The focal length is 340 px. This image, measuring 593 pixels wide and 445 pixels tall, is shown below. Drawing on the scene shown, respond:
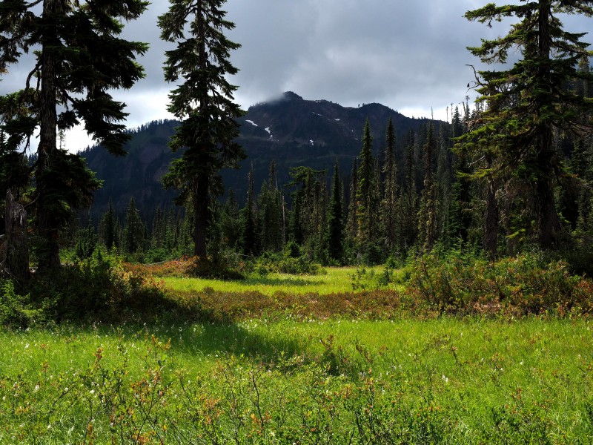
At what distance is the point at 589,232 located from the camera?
552 inches

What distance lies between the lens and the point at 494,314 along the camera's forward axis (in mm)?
9516

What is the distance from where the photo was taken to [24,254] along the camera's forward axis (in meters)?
10.6

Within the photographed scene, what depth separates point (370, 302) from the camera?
11.7 m

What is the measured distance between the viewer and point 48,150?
12.4m

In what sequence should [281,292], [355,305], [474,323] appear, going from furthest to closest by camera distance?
[281,292]
[355,305]
[474,323]

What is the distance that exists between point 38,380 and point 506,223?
23.3 m

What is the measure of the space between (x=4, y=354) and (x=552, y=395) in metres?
8.69

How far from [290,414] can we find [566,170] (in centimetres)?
1690

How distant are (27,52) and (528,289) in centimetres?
1986

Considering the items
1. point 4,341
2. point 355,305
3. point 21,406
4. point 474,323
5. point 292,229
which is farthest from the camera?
point 292,229

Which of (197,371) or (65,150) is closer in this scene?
(197,371)

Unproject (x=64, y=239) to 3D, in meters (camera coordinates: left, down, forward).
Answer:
(8.36, 0.60, 12.27)

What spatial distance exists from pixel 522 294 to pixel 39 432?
11.6m

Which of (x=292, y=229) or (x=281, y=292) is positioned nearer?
(x=281, y=292)

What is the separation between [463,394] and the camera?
4.56 metres

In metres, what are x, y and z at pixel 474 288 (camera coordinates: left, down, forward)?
(-5.74, 2.12, 11.01)

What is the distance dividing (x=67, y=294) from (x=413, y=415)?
10542 millimetres

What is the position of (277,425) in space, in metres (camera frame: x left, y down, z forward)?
(0.19, 2.07, 3.47)

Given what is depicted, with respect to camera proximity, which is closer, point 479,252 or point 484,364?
point 484,364

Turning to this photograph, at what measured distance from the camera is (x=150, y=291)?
11664mm

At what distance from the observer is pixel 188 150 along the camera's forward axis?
70.0ft

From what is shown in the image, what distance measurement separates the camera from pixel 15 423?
385cm
